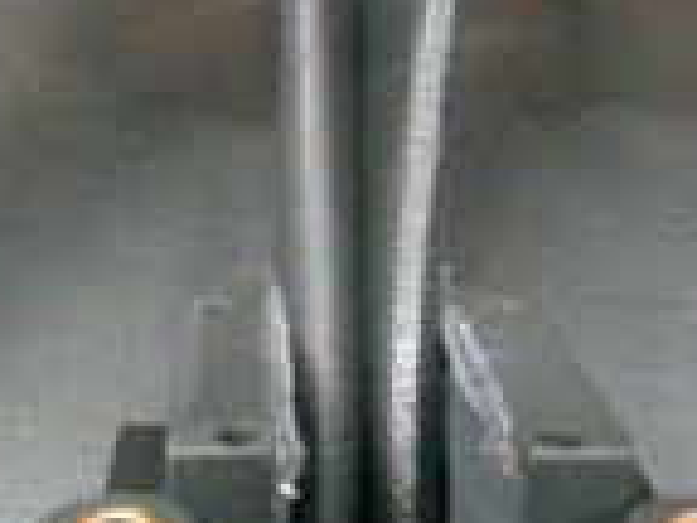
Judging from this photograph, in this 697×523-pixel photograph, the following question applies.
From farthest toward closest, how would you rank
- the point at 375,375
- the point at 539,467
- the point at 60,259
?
1. the point at 60,259
2. the point at 375,375
3. the point at 539,467

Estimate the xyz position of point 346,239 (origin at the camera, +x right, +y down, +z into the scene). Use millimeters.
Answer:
(0, -2, 105)

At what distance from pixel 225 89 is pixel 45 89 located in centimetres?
3.2

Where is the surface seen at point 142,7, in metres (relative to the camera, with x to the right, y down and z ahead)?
(-0.039, -0.047, 0.196)

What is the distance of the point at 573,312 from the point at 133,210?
7.1 centimetres

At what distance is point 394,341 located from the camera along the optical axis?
0.320 feet

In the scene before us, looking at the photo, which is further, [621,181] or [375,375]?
[621,181]

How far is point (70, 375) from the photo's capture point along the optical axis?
146 mm

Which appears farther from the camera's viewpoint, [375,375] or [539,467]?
[375,375]

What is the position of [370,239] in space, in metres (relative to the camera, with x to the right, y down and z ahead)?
(0.002, -0.002, 0.107)

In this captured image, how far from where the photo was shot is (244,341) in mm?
93

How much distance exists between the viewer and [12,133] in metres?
0.177

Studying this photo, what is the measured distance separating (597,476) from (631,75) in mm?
137

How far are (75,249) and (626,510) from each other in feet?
0.362

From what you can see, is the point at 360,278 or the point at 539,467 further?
the point at 360,278

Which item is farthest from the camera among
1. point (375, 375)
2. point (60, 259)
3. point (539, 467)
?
point (60, 259)

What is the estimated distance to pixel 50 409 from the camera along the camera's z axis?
141mm

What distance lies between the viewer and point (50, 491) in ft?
0.417

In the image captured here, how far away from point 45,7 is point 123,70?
0.073ft

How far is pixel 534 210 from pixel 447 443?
3.50 inches

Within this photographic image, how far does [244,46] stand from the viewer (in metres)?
0.192

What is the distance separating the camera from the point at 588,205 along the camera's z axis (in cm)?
17.8

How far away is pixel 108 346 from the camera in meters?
0.152
